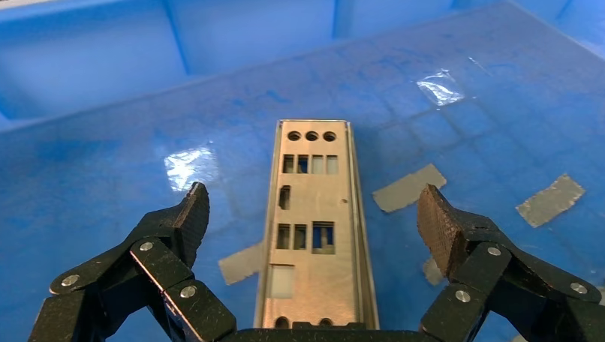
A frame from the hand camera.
What's the depth of point x=405, y=299 in this frame? Tell me briefly.
That's 6.4 inches.
Estimate depth: point x=190, y=319. Tell me briefly.
Maybe 3.0 inches.
Estimate depth: point x=206, y=56. Tell me briefly.
Roughly 9.7 inches from the viewpoint.
Is it point x=83, y=316 or point x=374, y=262 that's farther from the camera? Tell me briefly.
I'd go with point x=374, y=262.
Let me know the depth of point x=324, y=166. Tell me briefly.
Approximately 7.5 inches.
Find out if point x=28, y=252 is farther than 3.5 inches from the camera
(yes/no)
Yes.
What's the distance between point x=83, y=316 and point x=405, y=299? Tell me briefly.
roughly 5.4 inches
